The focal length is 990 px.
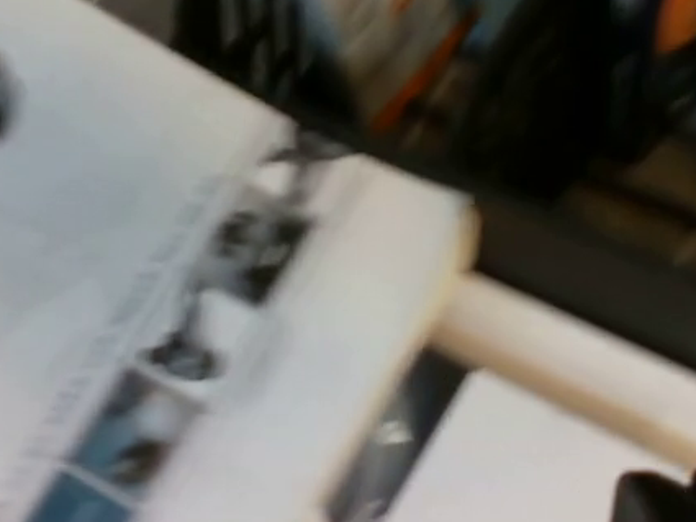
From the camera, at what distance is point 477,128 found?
241mm

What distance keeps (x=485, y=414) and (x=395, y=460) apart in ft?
0.08

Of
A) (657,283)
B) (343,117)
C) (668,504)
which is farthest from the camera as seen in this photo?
(343,117)

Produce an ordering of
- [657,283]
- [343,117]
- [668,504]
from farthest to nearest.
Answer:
[343,117], [657,283], [668,504]

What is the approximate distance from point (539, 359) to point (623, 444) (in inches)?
1.13

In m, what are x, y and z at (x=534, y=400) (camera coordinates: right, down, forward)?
(0.044, 0.033, 0.240)

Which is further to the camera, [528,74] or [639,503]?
[528,74]

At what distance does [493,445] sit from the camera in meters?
0.24

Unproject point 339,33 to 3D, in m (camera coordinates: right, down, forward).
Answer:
(-0.002, -0.066, 0.288)

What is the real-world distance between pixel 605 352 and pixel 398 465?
0.191 feet

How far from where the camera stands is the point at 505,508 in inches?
9.11

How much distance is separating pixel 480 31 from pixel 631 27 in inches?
3.27

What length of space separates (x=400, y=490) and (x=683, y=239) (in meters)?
0.13

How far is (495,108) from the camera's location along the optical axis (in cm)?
24.6

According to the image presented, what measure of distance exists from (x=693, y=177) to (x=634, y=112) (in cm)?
4.2

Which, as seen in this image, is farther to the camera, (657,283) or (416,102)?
(416,102)

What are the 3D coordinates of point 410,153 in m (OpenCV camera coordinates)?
(0.015, -0.026, 0.237)

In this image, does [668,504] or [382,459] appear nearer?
[668,504]

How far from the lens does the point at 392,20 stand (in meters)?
0.30

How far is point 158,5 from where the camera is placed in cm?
37.7

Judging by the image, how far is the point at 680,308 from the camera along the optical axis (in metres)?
0.22

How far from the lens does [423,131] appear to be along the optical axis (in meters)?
0.34

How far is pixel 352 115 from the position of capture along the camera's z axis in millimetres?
322
